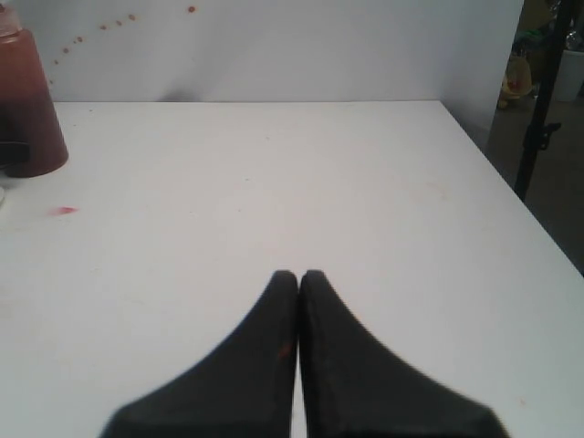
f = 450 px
how far is the surface at (568, 155) from the surface at (420, 53) in real life
(in centimeters) Reply in plain English.
=> Best guess: 180.8 centimeters.
depth from camera for the surface at (568, 155)
(in centimeters) Reply in plain English.
=> Around 210.5 centimeters.
Tell me which of the surface at (355, 344) and the surface at (490, 213) sits nearer to the lens. Reply in plain English.
=> The surface at (355, 344), I think.
From the camera's viewpoint, is the surface at (516, 284) closer in than the surface at (583, 119)? True or false?
=> true
